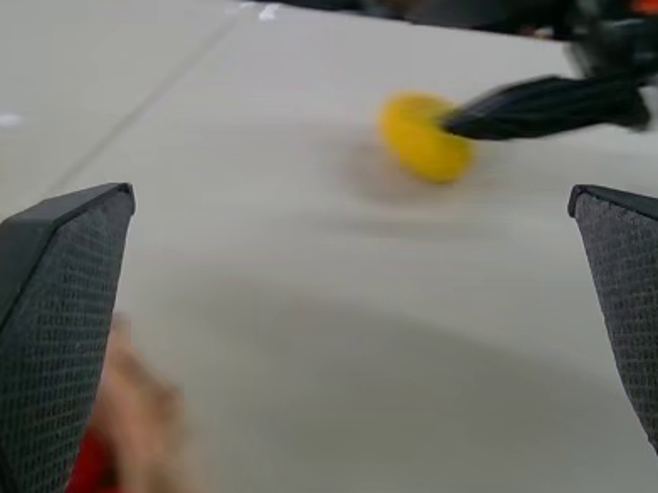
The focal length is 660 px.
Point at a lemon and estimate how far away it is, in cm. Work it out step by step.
Pixel: (422, 134)
Edges: (404, 93), (444, 184)
Span in pixels = sqrt((444 - 404)^2 + (184 - 93)^2) = 99 px
Physical span: about 6.4 cm
Depth = focal length * physical span / span in pixels = 660 * 6.4 / 99 = 42.7 cm
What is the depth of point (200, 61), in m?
0.577
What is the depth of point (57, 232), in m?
0.075
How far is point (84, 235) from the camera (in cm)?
8.4
